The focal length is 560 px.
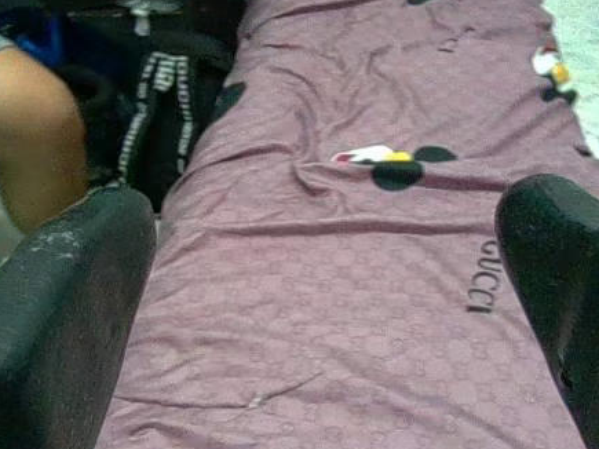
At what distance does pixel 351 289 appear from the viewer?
506 millimetres

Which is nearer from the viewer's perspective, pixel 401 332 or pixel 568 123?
pixel 401 332

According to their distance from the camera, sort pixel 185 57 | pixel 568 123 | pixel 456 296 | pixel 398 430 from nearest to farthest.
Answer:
1. pixel 398 430
2. pixel 456 296
3. pixel 568 123
4. pixel 185 57

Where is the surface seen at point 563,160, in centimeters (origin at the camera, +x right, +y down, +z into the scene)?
(28.7, -7.0, 60.7)

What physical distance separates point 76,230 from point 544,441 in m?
0.412

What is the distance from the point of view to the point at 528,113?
69.3cm

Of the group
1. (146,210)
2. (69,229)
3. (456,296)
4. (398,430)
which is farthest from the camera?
(456,296)

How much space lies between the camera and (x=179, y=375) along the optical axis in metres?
0.455

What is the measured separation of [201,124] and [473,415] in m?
0.751

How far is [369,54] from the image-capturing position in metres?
0.799

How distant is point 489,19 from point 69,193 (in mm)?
678

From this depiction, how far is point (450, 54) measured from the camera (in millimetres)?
786

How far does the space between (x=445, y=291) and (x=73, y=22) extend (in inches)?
35.32

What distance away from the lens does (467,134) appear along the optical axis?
66.4cm

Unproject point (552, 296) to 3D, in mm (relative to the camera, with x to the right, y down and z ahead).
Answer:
(38, 11, 85)

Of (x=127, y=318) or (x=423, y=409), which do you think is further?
(x=423, y=409)

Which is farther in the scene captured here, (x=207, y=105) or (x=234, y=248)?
(x=207, y=105)

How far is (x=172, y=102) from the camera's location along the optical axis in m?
1.007

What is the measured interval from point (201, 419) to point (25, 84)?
0.458 m

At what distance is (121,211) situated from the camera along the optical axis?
0.088 m

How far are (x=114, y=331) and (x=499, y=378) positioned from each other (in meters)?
0.411

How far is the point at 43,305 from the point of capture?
0.063 meters

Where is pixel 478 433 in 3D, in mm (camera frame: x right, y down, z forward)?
(126, 146, 407)
